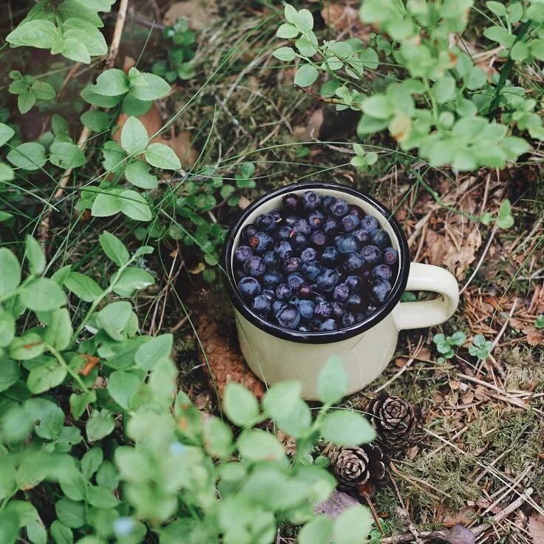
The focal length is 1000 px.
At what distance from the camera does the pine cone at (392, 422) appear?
48.8 cm
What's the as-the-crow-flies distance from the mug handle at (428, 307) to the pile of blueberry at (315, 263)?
6.9 cm
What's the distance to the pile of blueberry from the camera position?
46.2 cm
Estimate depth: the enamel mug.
45.3 cm
